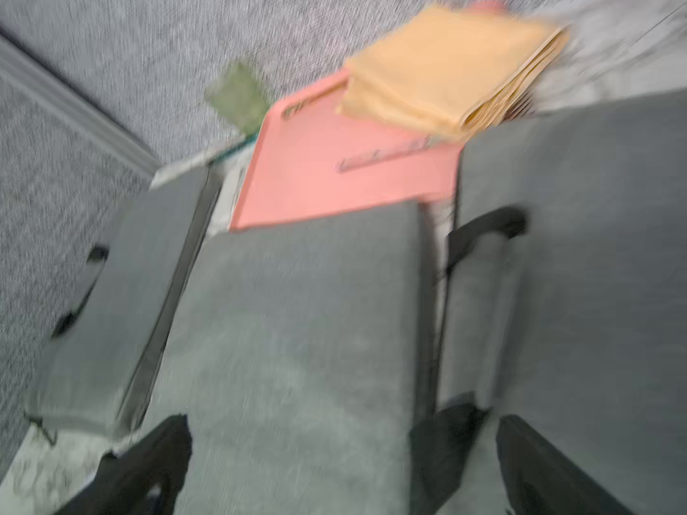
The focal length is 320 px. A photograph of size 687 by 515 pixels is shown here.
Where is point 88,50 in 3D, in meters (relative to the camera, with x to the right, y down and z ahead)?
(-0.444, -0.336, 0.569)

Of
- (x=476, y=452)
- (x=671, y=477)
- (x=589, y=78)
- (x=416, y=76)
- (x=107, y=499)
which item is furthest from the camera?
(x=416, y=76)

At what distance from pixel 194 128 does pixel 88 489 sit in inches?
27.57

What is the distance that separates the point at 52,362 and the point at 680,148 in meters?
0.754

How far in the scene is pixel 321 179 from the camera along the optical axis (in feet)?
1.449

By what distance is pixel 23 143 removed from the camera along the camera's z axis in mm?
605

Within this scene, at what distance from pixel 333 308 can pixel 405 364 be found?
0.077 m

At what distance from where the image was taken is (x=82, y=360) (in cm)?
45.8

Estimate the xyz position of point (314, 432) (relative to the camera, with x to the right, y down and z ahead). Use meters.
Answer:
(-0.020, 0.116, 0.227)

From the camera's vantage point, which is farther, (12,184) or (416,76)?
(12,184)

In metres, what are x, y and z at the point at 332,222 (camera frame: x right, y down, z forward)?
(-0.010, -0.032, 0.316)

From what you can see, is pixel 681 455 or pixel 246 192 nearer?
pixel 681 455

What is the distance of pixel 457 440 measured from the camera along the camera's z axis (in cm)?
18.2

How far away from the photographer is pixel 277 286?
1.030 ft

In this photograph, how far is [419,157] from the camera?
35.9 centimetres

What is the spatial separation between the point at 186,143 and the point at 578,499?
0.794m

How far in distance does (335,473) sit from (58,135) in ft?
2.607

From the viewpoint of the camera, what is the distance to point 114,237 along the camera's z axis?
2.090ft

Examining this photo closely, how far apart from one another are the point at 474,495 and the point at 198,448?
222mm

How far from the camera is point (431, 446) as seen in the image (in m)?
0.183

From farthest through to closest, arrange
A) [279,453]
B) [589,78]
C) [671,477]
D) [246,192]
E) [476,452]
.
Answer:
[246,192]
[589,78]
[279,453]
[476,452]
[671,477]

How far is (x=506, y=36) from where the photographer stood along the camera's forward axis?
33.9cm

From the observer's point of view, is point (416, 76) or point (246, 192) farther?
point (246, 192)
